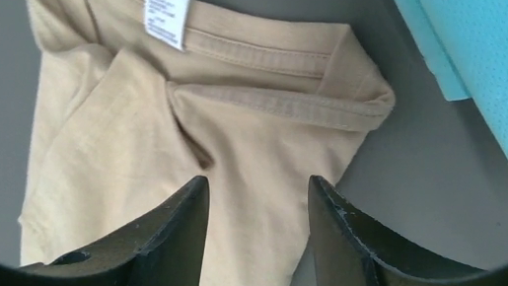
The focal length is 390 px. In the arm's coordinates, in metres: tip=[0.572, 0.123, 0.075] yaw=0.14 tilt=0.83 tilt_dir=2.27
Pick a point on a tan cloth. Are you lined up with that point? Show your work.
Tan cloth: at (265, 105)
Going straight down, the gripper lands at: (299, 159)
Error right in the picture ≈ -0.013 m
Error up in the picture ≈ 0.026 m
Picture right, in the arm's axes = (cos(yaw), sin(yaw)) = (cos(0.14), sin(0.14)) = (0.990, 0.140)
Picture up, in the arm's axes = (-sin(yaw), cos(yaw)) = (-0.140, 0.990)
Move = error right × picture right + error up × picture up = -0.013 × (0.990, 0.140) + 0.026 × (-0.140, 0.990) = (-0.017, 0.024) m
Target = tip + move = (0.572, 0.123) + (-0.017, 0.024) = (0.555, 0.147) m
Distance to move = √((-0.017)² + 0.024²) = 0.029 m
Lined up (within 0.02 m)? 0.029 ≥ 0.02, so no
